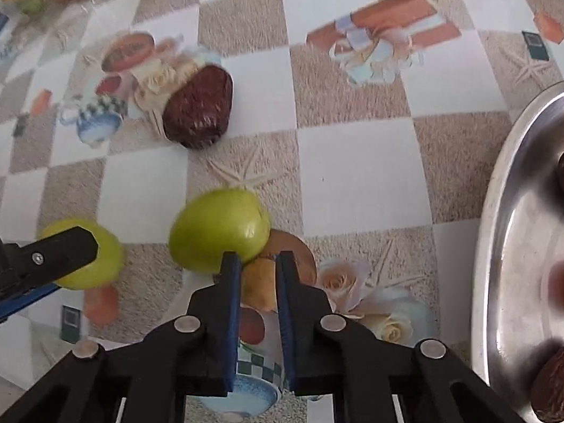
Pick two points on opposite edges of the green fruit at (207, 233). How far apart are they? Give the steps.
True span ≈ 4.8 cm
Opposite edges: (169, 249), (266, 211)
Apparent span = √((266 - 169)² + (249 - 211)²) = 104 px
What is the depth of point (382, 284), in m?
0.14
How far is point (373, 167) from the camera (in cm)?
15.9
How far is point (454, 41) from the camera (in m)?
0.17
